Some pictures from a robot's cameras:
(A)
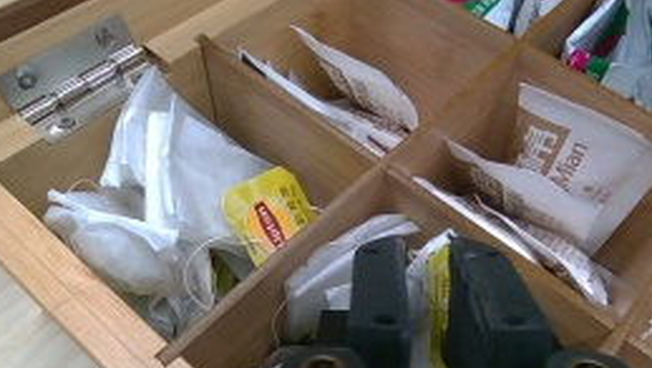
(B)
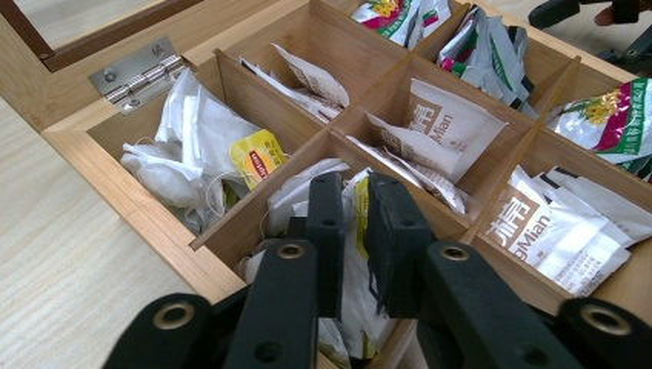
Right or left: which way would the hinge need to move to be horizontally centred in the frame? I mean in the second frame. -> right
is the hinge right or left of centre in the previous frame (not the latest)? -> left
